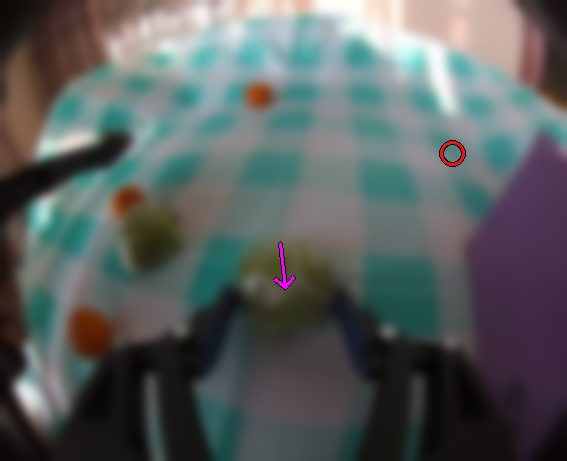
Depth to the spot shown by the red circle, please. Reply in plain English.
Roughly 21.3 centimetres from the viewpoint.
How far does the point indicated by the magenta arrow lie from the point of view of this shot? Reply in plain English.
Looks like 9.7 centimetres.
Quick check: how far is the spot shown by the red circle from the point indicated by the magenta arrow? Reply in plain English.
Roughly 28.6 centimetres.
